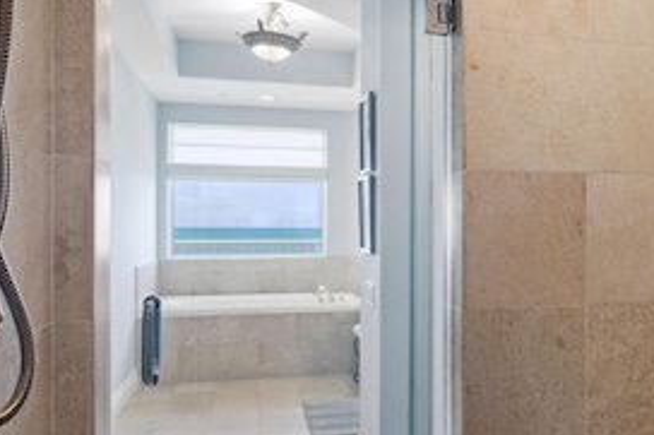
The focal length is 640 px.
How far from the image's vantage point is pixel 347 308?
5.82 meters

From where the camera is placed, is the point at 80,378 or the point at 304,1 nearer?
the point at 80,378

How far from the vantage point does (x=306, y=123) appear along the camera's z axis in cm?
675

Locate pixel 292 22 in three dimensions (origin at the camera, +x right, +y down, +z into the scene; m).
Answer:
(-0.22, -1.51, 5.03)

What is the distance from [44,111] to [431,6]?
32.4 inches

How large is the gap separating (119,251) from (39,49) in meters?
3.86

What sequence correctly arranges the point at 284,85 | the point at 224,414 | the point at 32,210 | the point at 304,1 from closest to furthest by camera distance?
the point at 32,210 → the point at 304,1 → the point at 224,414 → the point at 284,85

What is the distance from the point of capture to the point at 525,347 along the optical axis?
1386 millimetres

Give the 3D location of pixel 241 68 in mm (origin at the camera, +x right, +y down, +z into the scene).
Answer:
(-666, -1281, 5648)

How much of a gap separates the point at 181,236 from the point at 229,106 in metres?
1.37

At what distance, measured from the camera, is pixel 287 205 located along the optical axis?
6783 millimetres

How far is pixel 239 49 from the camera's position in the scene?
18.5 feet

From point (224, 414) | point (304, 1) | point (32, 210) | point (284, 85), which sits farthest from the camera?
point (284, 85)

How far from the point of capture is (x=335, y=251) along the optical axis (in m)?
6.73

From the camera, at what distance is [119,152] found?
5.09 meters

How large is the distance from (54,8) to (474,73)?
33.6 inches

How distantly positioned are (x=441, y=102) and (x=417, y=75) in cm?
164

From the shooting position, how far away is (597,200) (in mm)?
1392

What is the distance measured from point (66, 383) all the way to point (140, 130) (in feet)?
15.3

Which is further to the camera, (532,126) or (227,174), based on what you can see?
(227,174)

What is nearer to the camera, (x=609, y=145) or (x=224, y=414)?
(x=609, y=145)

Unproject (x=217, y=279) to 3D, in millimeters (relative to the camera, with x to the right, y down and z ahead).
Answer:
(-982, 593, 6536)

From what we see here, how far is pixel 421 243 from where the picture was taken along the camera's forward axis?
3125 millimetres
